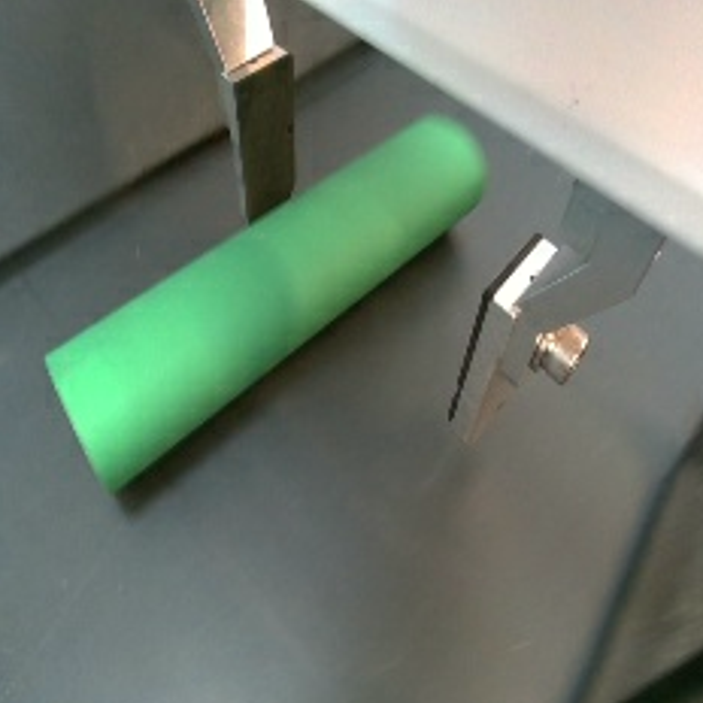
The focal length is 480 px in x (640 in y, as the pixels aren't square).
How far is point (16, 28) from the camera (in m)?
0.179
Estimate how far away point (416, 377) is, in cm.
15.8
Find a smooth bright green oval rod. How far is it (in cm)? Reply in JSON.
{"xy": [134, 383], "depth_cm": 12.3}
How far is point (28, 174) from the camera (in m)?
0.181
